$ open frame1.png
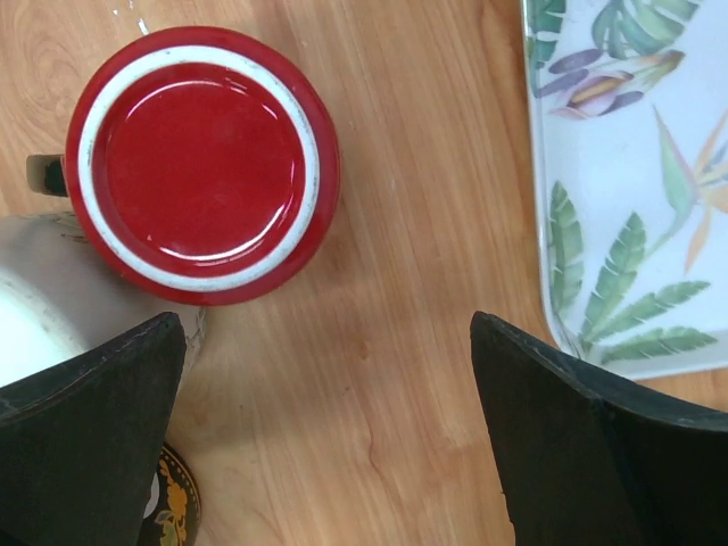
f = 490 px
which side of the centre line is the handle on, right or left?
left
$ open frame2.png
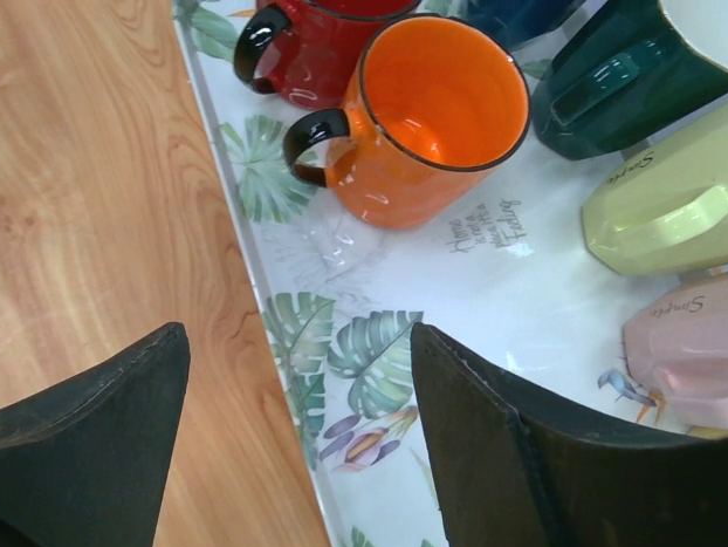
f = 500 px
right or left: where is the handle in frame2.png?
right
